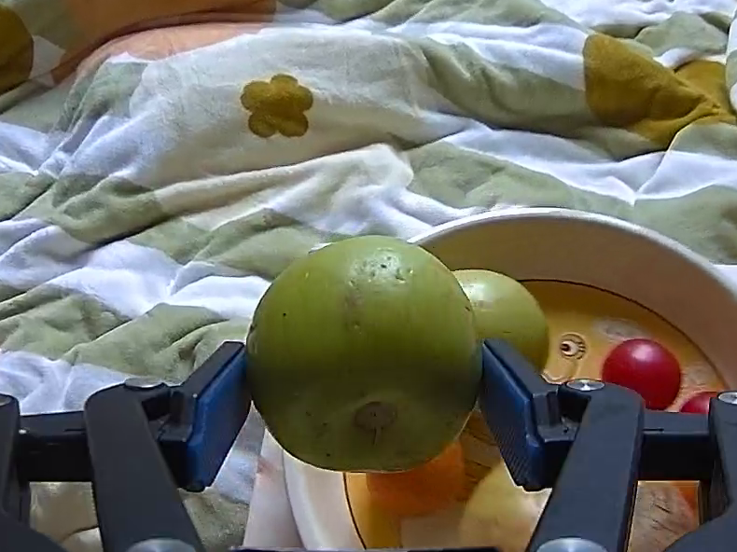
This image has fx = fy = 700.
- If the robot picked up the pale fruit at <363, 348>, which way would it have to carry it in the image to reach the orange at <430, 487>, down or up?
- Down.
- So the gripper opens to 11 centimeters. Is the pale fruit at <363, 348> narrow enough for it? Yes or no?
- Yes.
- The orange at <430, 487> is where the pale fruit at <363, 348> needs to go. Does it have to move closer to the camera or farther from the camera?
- Farther.
